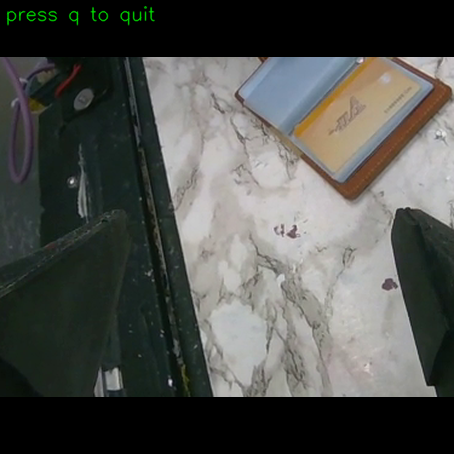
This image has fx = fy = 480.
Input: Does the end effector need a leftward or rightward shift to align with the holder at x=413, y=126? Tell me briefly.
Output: Easy: right.
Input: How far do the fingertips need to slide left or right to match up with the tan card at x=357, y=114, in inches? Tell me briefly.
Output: Approximately 2.4 in right.
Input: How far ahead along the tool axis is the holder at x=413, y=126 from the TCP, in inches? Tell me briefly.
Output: Looks like 5.6 in.
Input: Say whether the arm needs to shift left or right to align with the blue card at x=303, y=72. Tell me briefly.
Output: Right.
